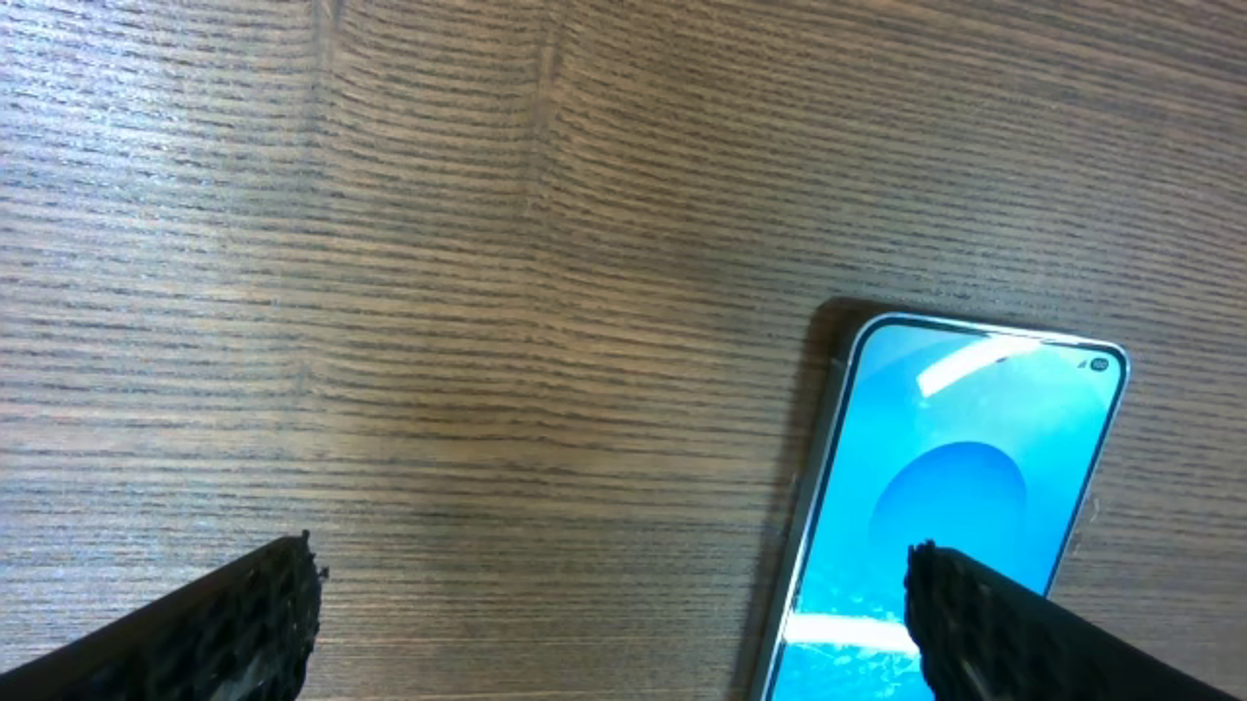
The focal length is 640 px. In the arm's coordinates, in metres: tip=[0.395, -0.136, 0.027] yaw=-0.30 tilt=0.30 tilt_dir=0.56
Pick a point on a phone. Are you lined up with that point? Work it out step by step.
Phone: pixel (967, 405)
Spot straight below the gripper: (585, 472)
Error right in the image ≈ 0.083 m
Error up in the image ≈ 0.012 m
Image right, in the arm's axes = (cos(yaw), sin(yaw)) = (cos(-0.30), sin(-0.30)) = (0.955, -0.296)
Image up, in the arm's axes = (-sin(yaw), cos(yaw)) = (0.296, 0.955)
Move = error right × image right + error up × image up = 0.083 × (0.955, -0.296) + 0.012 × (0.296, 0.955) = (0.083, -0.013) m
New position = tip + move = (0.395, -0.136) + (0.083, -0.013) = (0.478, -0.149) m
Length of the move = √(0.083² + (-0.013)²) = 0.084 m
Lined up (within 0.02 m)? 0.084 ≥ 0.02, so no
